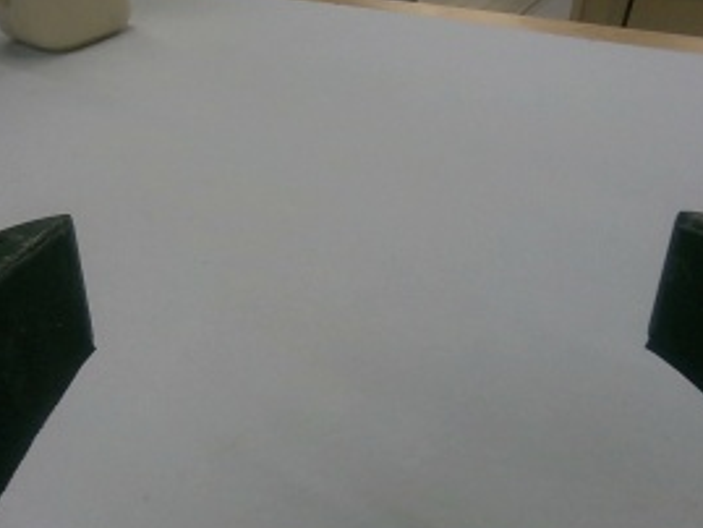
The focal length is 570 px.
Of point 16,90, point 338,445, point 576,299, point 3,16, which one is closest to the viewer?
point 338,445

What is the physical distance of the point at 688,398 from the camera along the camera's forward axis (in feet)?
0.534

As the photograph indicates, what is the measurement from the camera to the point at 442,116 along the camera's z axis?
0.998 ft

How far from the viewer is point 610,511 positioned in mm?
139

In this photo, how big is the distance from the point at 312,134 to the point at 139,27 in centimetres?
24.4

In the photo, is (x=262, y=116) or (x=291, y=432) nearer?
(x=291, y=432)

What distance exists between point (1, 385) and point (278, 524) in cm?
9.1

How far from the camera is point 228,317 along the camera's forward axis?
193 mm

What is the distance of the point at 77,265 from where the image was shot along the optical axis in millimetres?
86

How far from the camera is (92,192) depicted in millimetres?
257

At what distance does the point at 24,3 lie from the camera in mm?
373

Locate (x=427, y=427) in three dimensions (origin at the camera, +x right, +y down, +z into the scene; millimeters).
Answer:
(21, 45, 159)

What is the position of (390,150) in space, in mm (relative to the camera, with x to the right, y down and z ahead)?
(19, -55, 277)

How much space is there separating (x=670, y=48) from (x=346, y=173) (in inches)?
12.09

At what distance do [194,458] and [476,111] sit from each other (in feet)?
0.760

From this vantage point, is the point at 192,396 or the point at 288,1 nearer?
the point at 192,396

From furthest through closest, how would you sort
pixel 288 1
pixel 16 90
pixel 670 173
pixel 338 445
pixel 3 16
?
pixel 288 1 > pixel 3 16 > pixel 16 90 > pixel 670 173 > pixel 338 445

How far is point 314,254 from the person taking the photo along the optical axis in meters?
0.218

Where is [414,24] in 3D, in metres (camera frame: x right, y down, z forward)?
(0.047, -0.179, 0.422)

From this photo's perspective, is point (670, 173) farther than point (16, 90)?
No

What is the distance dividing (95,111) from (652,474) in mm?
319

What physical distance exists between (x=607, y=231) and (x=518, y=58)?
183mm

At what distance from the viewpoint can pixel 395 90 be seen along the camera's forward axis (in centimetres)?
33.2
